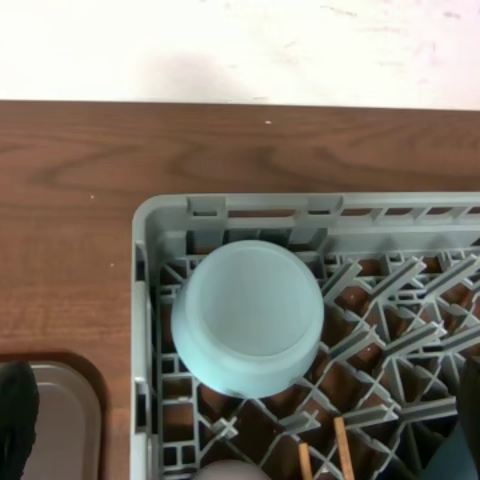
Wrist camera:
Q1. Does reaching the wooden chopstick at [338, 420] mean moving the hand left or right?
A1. Right.

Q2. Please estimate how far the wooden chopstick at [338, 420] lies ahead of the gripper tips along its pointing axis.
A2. 7.1 in.

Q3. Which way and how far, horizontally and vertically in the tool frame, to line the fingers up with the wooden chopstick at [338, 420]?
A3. Right 3.1 in and down 8.0 in.

